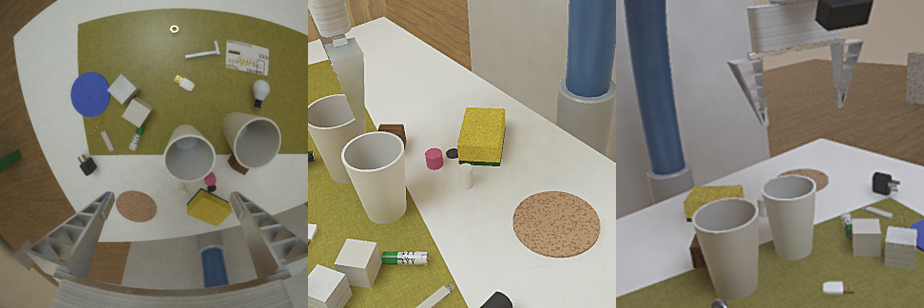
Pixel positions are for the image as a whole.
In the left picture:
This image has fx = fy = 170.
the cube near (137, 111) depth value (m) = 0.256
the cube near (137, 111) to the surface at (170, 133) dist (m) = 0.077
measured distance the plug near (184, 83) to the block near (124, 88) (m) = 0.099
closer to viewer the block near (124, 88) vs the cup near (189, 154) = block
